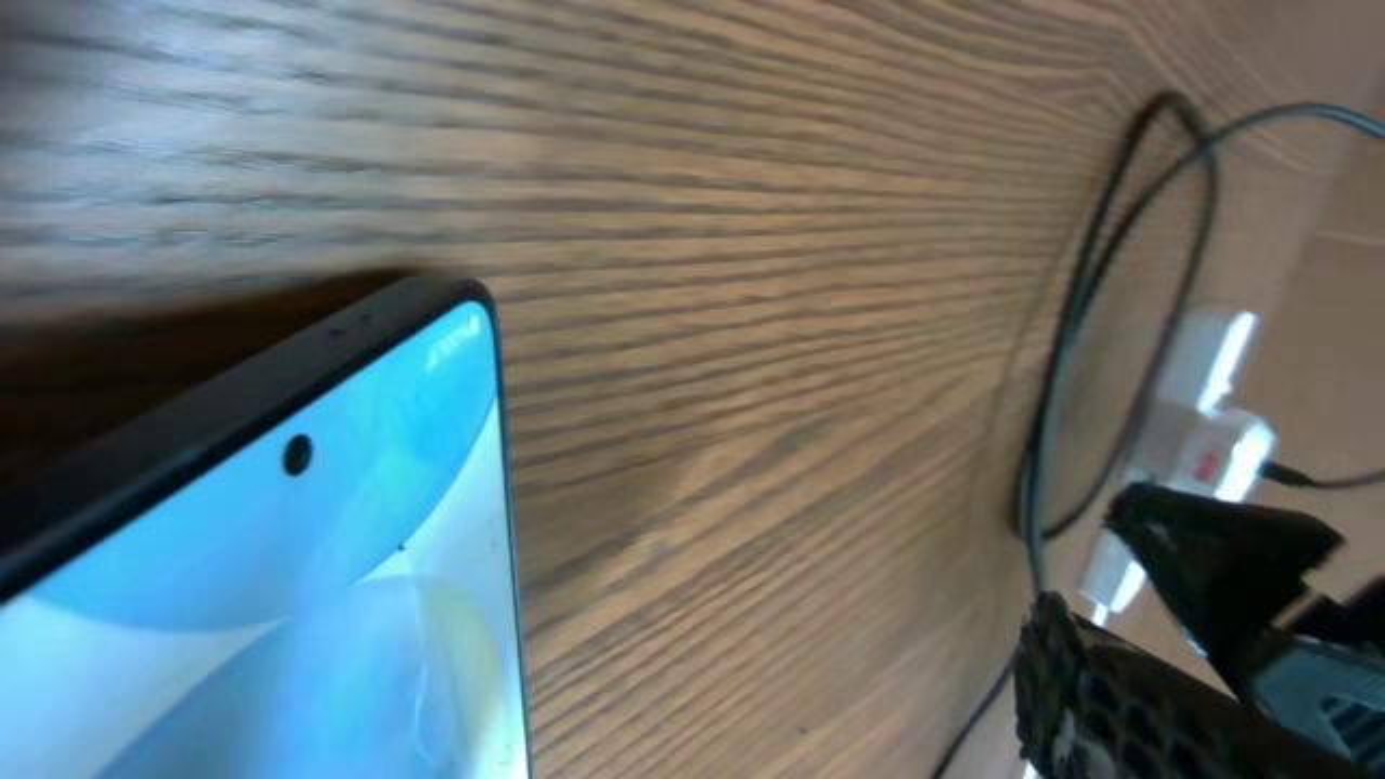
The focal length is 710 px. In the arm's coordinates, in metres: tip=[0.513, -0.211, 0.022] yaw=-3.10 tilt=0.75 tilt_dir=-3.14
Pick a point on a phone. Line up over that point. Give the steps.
Phone: at (262, 593)
Spot straight below the gripper: (549, 520)
Gap right in the image ≈ -0.043 m
Gap up in the image ≈ 0.028 m, ignoring height (the point only appears below the landing spot because of the viewpoint)
Image right, in the arm's axes = (cos(yaw), sin(yaw)) = (cos(-3.10), sin(-3.10)) = (-0.999, -0.042)
Image up, in the arm's axes = (-sin(yaw), cos(yaw)) = (0.042, -0.999)
Move = gap right · image right + gap up · image up = -0.043 · (-0.999, -0.042) + 0.028 · (0.042, -0.999) = (0.044, -0.026) m
Target = tip + move = (0.513, -0.211) + (0.044, -0.026) = (0.557, -0.237) m
Distance to move = √(0.044² + (-0.026)²) = 0.051 m
Lined up already (within 0.02 m)? 0.051 ≥ 0.02, so no
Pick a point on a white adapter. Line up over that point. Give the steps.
White adapter: at (1199, 453)
Spot straight below the gripper: (549, 520)
Gap right in the image ≈ 0.400 m
Gap up in the image ≈ -0.142 m, ignoring height (the point only appears above the landing spot because of the viewpoint)
Image right, in the arm's axes = (cos(yaw), sin(yaw)) = (cos(-3.10), sin(-3.10)) = (-0.999, -0.042)
Image up, in the arm's axes = (-sin(yaw), cos(yaw)) = (0.042, -0.999)
Move = gap right · image right + gap up · image up = 0.400 · (-0.999, -0.042) + (-0.142) · (0.042, -0.999) = (-0.406, 0.125) m
Target = tip + move = (0.513, -0.211) + (-0.406, 0.125) = (0.107, -0.086) m
Distance to move = √((-0.406)² + 0.125²) = 0.425 m
Lined up already (within 0.02 m)? 0.425 ≥ 0.02, so no
